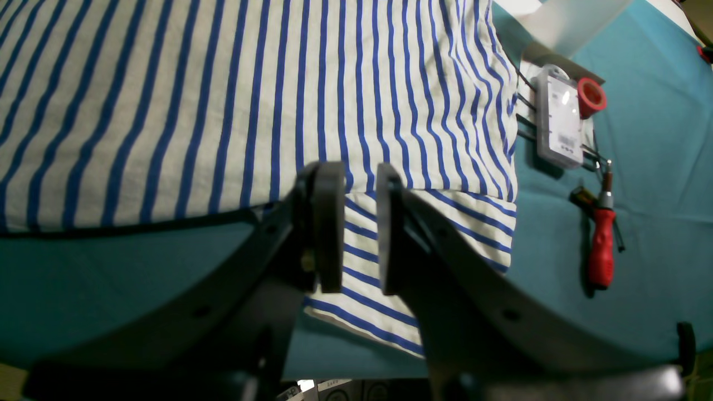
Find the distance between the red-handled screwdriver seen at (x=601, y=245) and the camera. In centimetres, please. 30.6
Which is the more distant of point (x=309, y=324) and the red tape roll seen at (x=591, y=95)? red tape roll seen at (x=591, y=95)
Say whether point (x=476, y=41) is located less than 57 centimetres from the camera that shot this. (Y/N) Y
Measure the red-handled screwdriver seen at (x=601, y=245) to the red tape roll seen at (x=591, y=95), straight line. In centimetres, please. 21.3
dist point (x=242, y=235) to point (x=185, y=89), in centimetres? 11.8
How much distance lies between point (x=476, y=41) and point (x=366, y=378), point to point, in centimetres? 35.9
